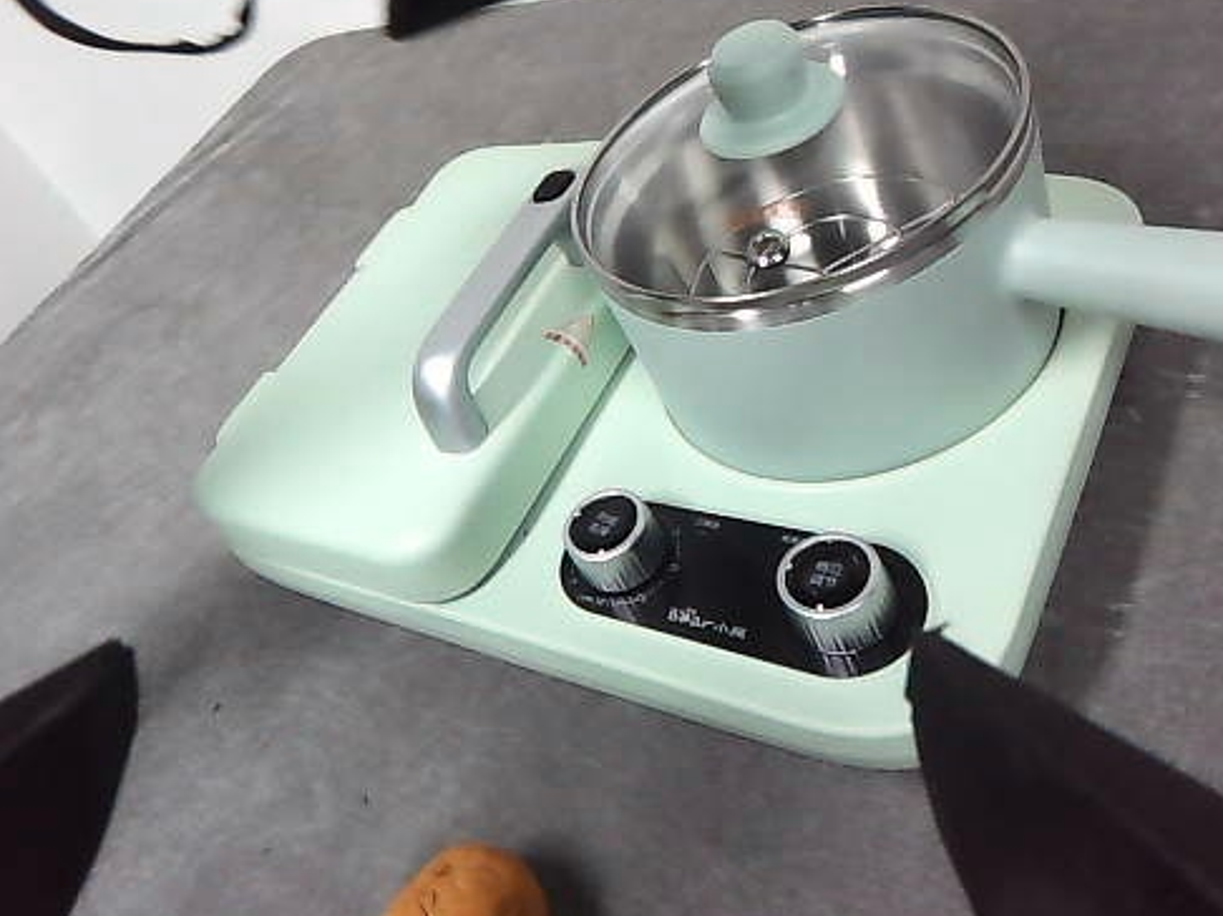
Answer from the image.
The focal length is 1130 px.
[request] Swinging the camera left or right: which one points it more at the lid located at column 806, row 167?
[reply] right
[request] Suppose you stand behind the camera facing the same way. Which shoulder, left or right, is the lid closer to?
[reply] right
